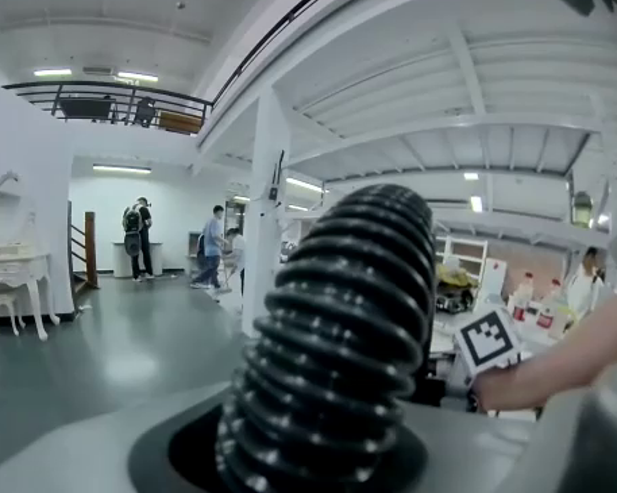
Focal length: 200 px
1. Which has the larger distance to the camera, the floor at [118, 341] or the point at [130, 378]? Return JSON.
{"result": "floor at [118, 341]"}
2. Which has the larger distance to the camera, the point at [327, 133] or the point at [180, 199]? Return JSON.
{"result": "point at [180, 199]"}
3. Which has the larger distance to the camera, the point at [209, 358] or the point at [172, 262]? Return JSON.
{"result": "point at [172, 262]"}
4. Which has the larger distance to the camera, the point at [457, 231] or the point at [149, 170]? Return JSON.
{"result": "point at [149, 170]"}
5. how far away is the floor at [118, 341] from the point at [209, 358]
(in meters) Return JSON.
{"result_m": 0.90}
